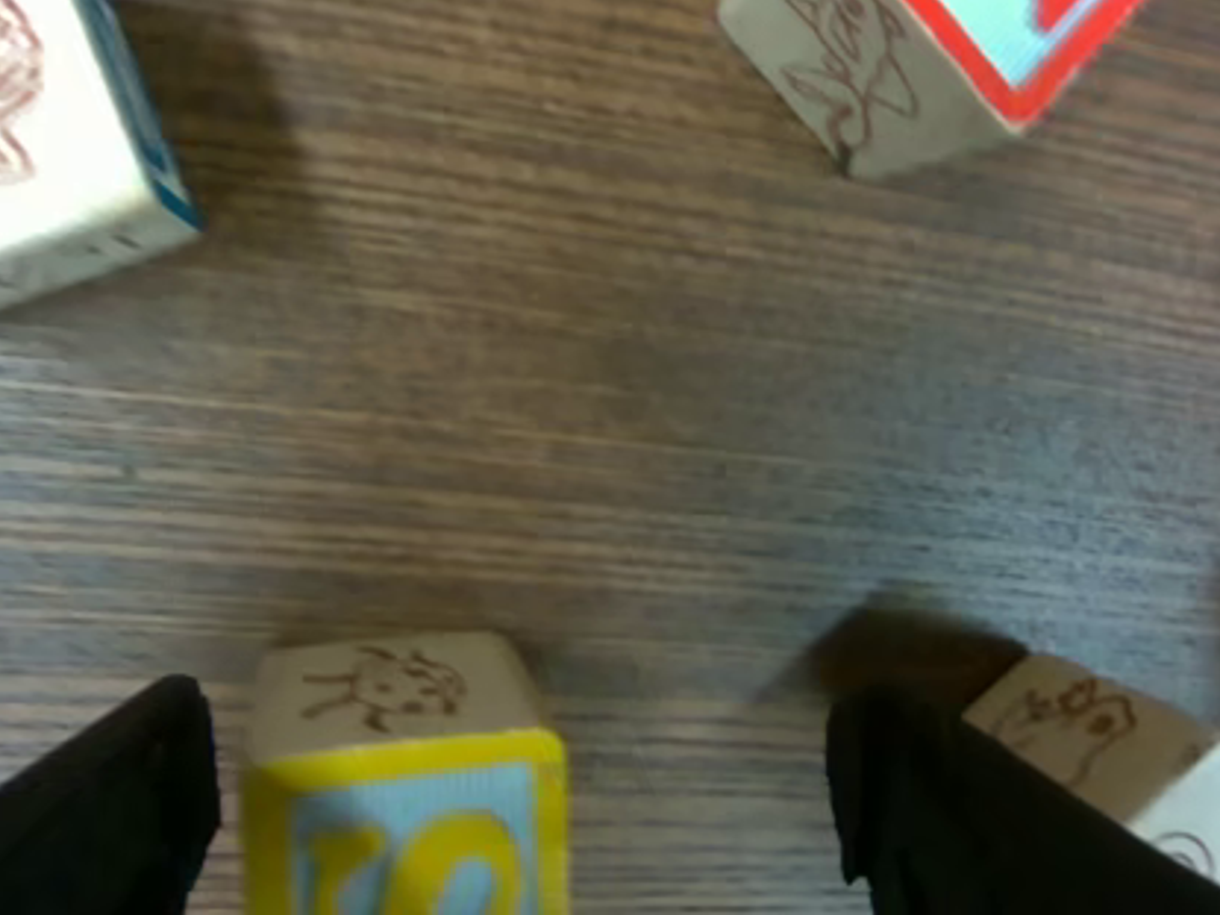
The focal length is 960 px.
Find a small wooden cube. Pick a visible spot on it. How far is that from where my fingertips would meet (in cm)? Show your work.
Where the fingertips would meet: pixel (531, 726), depth ≈ 9.5 cm
Small wooden cube: pixel (404, 757), depth ≈ 8.7 cm
Forward = object depth - fingertip depth = 8.7 - 9.5 = -0.8 cm
Right of the fingertips ≈ -1.1 cm
Down from the fingertips ≈ 0.0 cm
Distance = √(forward² + right² + down²) = √((-0.8)² + (-1.1)² + 0.0²) = 1.4 cm
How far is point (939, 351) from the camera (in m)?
0.13
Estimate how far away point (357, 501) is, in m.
0.12
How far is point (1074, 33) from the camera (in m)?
0.10
